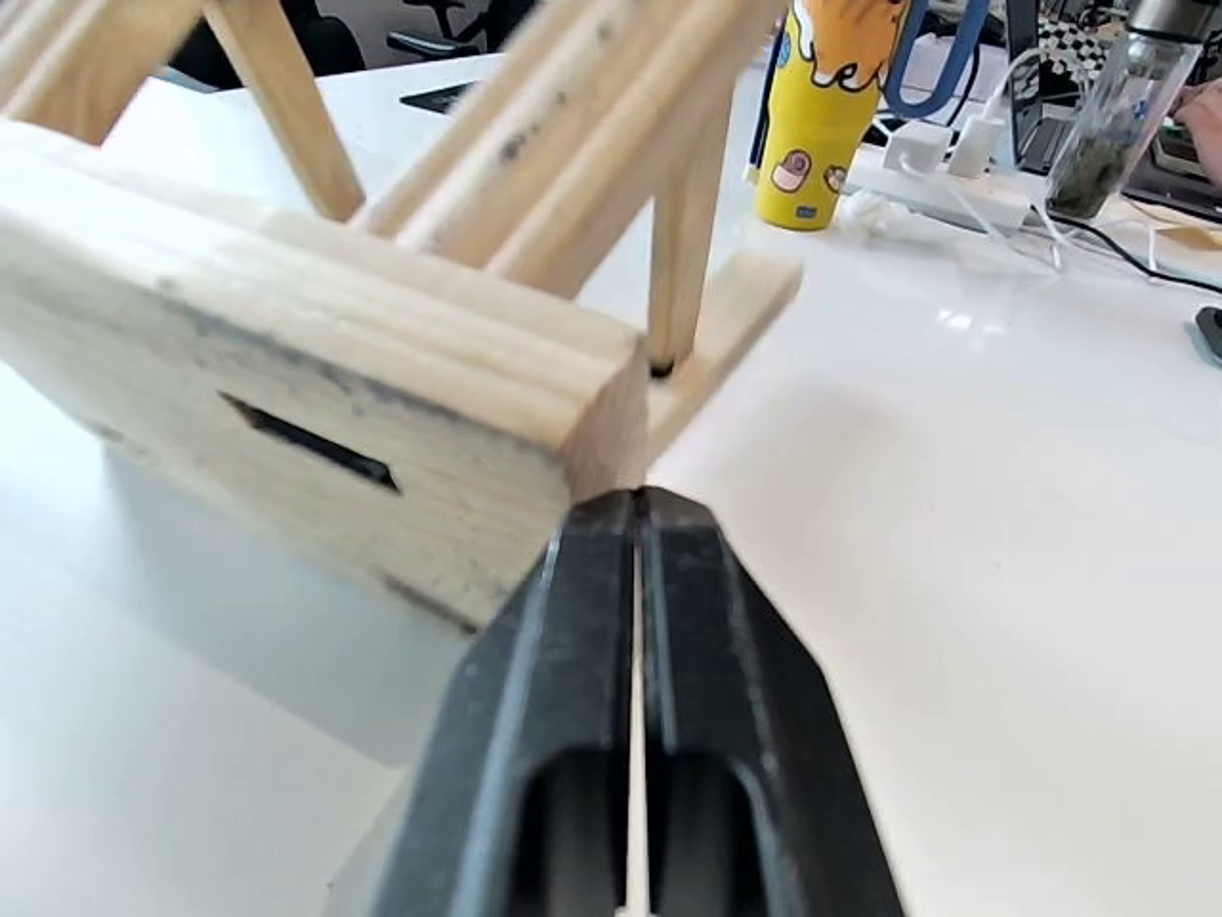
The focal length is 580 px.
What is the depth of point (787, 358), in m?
0.33
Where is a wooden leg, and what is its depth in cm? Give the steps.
Position in the image: (264, 75)
Edges: (265, 118), (315, 89)
Size in the image = √((315 - 265)² + (118 - 89)²) = 58 px
Physical size ≈ 2.1 cm
Depth = focal length · physical size / size in the image = 580 · 2.1 / 58 = 21.0 cm
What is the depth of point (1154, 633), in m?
0.21
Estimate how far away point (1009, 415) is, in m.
0.31
